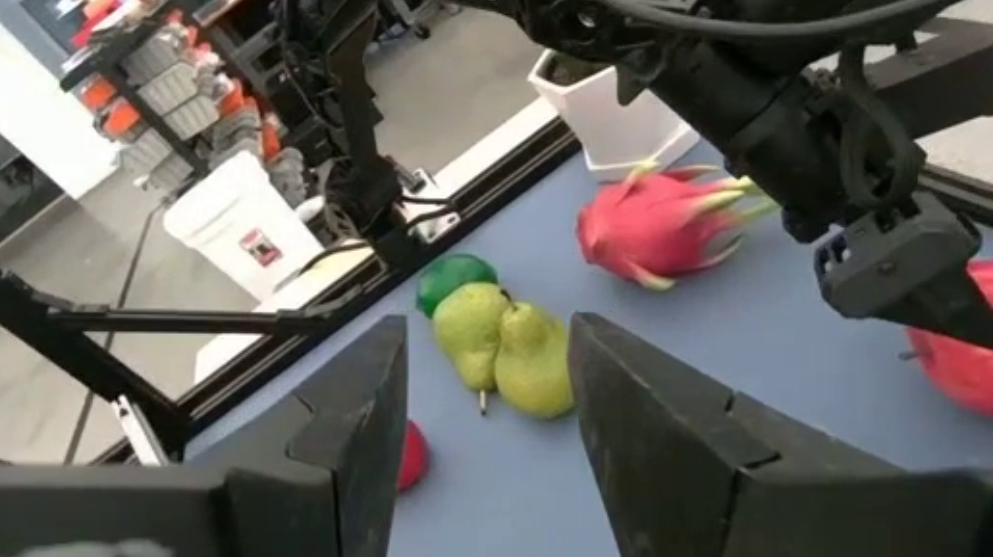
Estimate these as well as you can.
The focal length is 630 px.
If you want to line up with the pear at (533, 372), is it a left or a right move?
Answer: right
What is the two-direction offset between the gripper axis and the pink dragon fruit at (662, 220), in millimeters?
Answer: right 176 mm, down 110 mm
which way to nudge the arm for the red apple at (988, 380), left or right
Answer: right
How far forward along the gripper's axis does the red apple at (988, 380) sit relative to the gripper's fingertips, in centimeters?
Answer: approximately 17.9 cm
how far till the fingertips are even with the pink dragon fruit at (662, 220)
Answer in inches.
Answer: approximately 14.6 in
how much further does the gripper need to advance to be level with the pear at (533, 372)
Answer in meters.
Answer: approximately 0.312 m
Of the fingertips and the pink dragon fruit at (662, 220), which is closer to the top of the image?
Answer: the pink dragon fruit at (662, 220)
